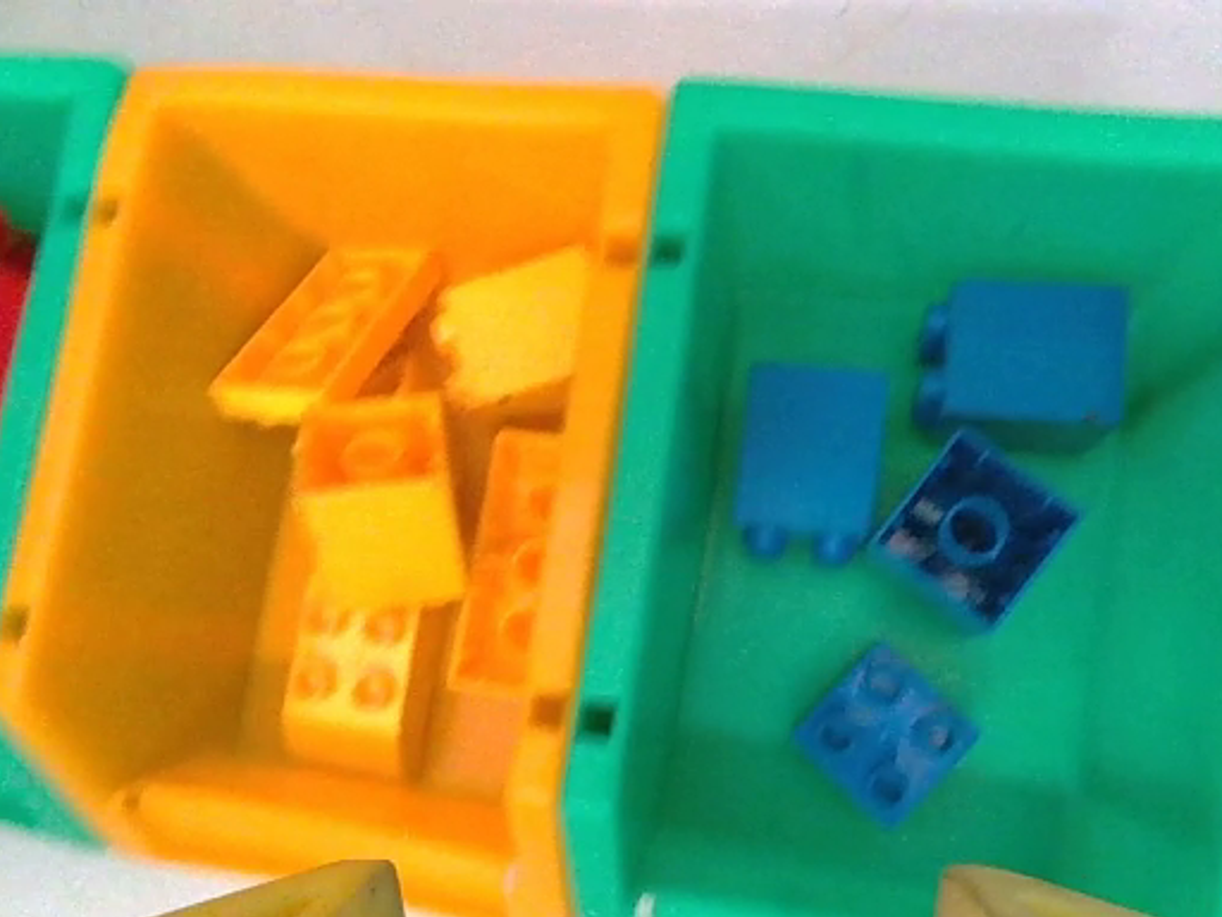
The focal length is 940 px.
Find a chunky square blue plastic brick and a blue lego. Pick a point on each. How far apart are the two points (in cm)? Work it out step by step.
Chunky square blue plastic brick: pixel (886, 739), depth: about 21.5 cm
Blue lego: pixel (812, 442), depth: about 21.4 cm
Offset in the image plane: about 7.0 cm
Depth offset = 21.5 - 21.4 = 0.1 cm
Straight-line distance = sqrt(offset in the image plane^2 + depth offset^2) = sqrt(7.0^2 + 0.1^2) = 7.0 cm
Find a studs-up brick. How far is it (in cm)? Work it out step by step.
Pixel: (488, 657)
Edges: (485, 691), (524, 432)
Span in pixels = sqrt((524 - 485)^2 + (691 - 432)^2) = 262 px
Real span: about 6.5 cm
Depth = focal length * real span / span in pixels = 940 * 6.5 / 262 = 23.3 cm
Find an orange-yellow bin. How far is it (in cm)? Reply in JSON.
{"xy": [144, 645], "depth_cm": 21.9}
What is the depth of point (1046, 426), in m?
0.212
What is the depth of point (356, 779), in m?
0.240
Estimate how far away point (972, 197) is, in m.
0.187
